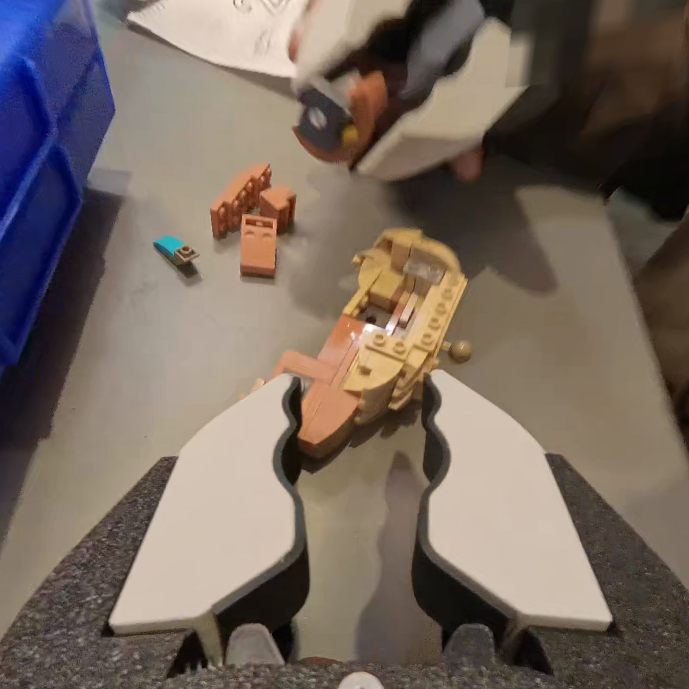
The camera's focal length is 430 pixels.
Q: Looking at this photo, would you say the point at (177, 338) is nearer to the camera than the point at (360, 568)?
A) Yes
B) No
A: B
Q: distance the point at (353, 442) and the point at (177, 338)
A) 62 mm
B) 87 mm
C) 122 mm
A: B
Q: What depth would a depth sensor at the camera report for the point at (290, 396)?
A) 15 mm
B) 58 mm
C) 29 mm
D) 115 mm
A: D
Q: Kindly provide the distance between the point at (290, 396) and the point at (240, 443).
A: 23 mm
Q: Compare the depth of the point at (220, 596) and the point at (240, 443). Which is farther?
A) the point at (220, 596)
B) the point at (240, 443)
A: B
Q: Compute the depth of the point at (353, 442) in camera coordinates.
A) 678 mm
B) 175 mm
C) 344 mm
A: B
